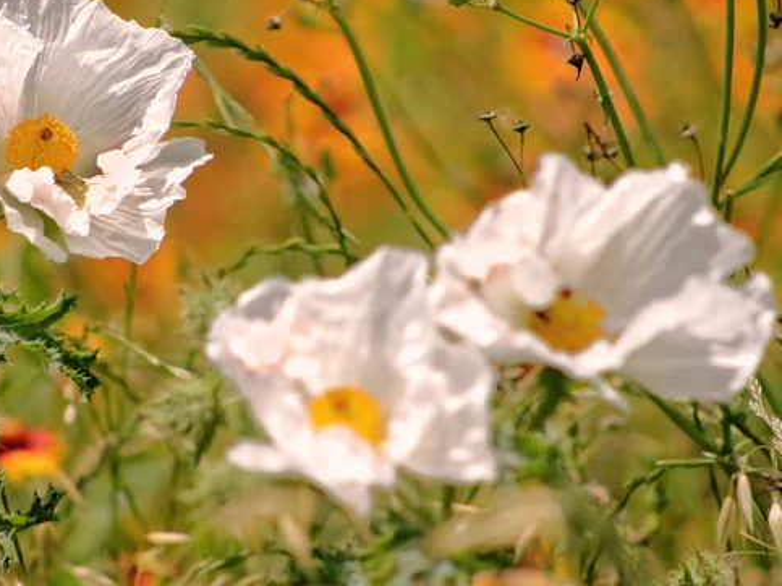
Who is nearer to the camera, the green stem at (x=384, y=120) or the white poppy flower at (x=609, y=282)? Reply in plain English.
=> That would be the white poppy flower.
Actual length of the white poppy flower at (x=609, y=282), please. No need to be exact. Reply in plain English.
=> That's around 8 centimetres.
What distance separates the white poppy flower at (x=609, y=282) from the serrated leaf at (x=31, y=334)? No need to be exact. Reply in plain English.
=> The distance is about 17 centimetres.
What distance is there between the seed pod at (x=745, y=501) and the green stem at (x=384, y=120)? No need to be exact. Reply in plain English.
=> Close to 18 centimetres.
